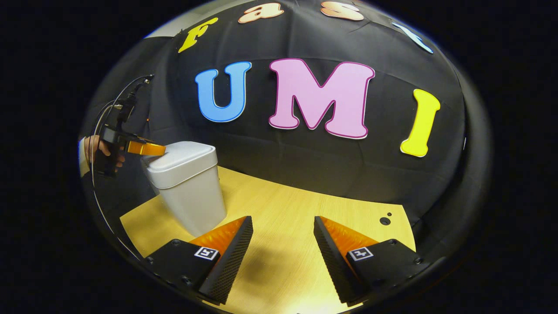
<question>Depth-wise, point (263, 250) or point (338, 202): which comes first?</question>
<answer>Point (263, 250).</answer>
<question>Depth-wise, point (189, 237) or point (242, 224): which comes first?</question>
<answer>Point (242, 224).</answer>
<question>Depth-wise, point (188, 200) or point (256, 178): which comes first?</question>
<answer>Point (188, 200).</answer>
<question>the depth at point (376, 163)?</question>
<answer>0.438 m.</answer>
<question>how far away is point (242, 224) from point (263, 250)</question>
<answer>0.309 m.</answer>
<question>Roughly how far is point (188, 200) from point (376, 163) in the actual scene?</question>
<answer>0.628 m.</answer>
